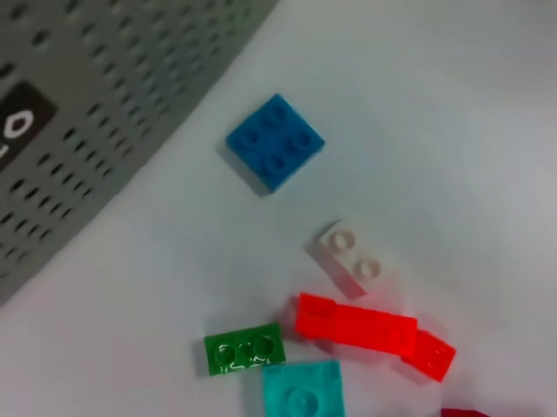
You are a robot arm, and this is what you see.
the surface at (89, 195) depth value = 192 mm.
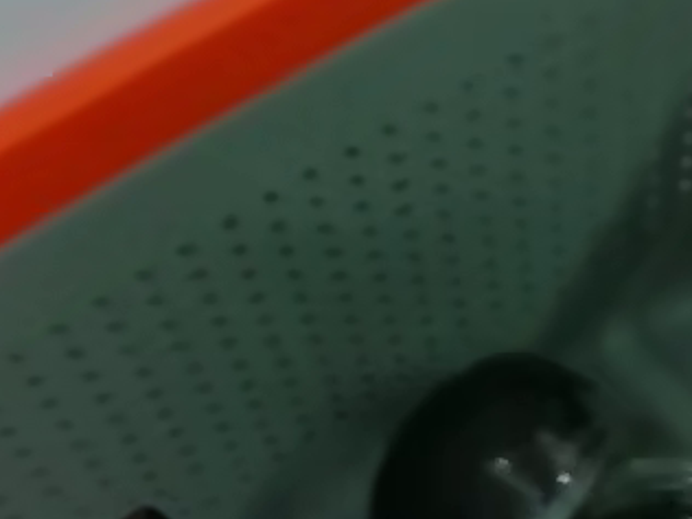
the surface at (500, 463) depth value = 323 mm.
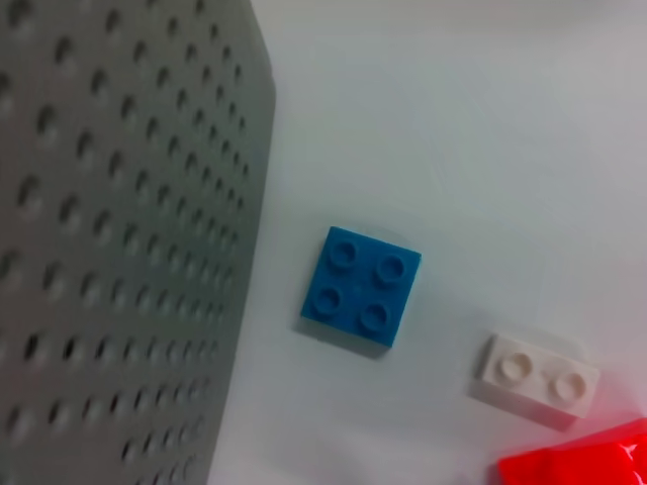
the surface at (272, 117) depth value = 209 mm.
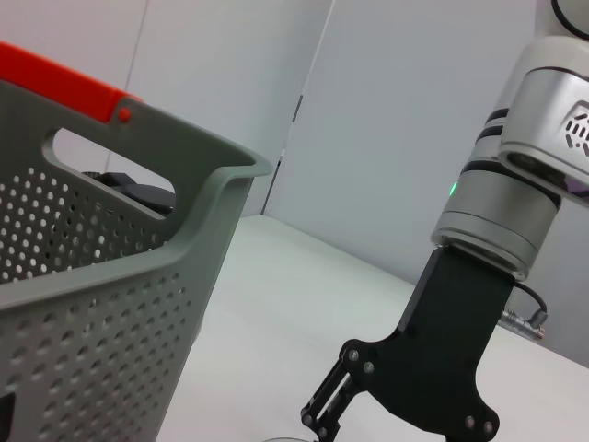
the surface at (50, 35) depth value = 446 mm.
